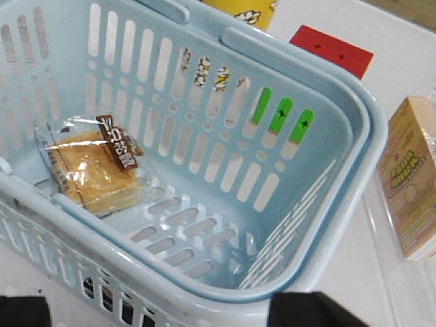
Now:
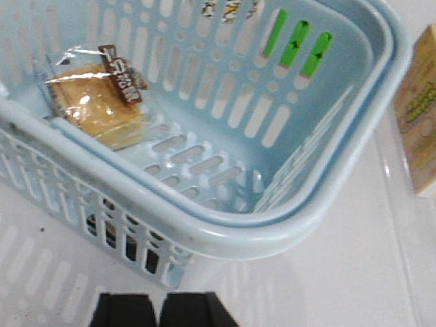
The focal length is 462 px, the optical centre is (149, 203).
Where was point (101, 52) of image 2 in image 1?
[99, 121]
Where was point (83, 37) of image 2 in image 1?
[81, 105]
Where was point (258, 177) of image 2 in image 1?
[251, 240]
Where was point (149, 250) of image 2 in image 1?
[146, 316]
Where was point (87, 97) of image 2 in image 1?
[86, 163]
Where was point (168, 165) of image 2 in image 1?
[164, 227]
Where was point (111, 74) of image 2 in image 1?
[108, 141]
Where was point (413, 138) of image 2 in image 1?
[399, 203]
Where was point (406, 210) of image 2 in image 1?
[395, 271]
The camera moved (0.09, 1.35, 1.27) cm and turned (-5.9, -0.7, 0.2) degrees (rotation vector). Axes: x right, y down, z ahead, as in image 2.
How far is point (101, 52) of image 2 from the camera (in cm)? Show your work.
Match in image 1: (99, 121)
Lens distortion: small
With the camera's turn undone = (99, 121) rotated by (5.9, 0.7, -0.2) degrees = (103, 71)
Shift in y = 71 − 52 = 19 px
Pixels from centre = 71 − 203 = -132 px
Depth = (focal length × move down − pixels from centre × move ahead) ÷ shift = (462 × 1.35 − (-132) × 1.27) ÷ 19 = (623.7 − (-167.64)) ÷ 19 = 791.34 ÷ 19 = 41.6 cm
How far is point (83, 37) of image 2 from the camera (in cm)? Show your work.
Match in image 1: (81, 105)
Lens distortion: small
With the camera's turn undone = (81, 105) rotated by (5.9, 0.7, -0.2) degrees = (85, 54)
Shift in y = 54 − 37 = 17 px
Pixels from centre = 54 − 203 = -149 px
Depth = (focal length × move down − pixels from centre × move ahead) ÷ shift = (462 × 1.35 − (-149) × 1.27) ÷ 17 = (623.7 − (-189.23)) ÷ 17 = 812.93 ÷ 17 = 47.8 cm
